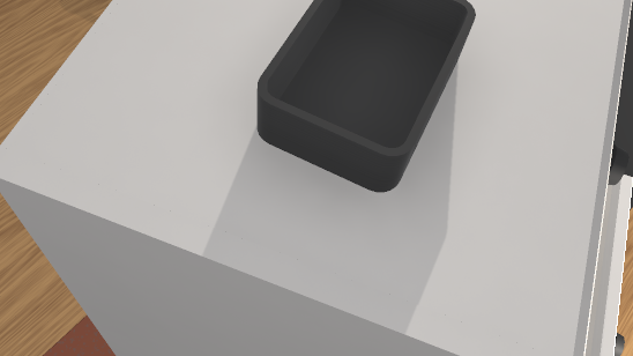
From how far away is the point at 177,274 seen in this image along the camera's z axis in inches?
12.98

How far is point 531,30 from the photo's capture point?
382mm

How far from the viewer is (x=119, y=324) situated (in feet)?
1.571

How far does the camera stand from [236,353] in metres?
0.423

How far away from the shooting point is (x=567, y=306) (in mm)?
297

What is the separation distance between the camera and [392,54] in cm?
36.0

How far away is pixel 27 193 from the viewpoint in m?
0.309

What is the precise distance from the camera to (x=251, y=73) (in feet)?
1.145

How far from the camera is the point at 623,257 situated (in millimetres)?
630
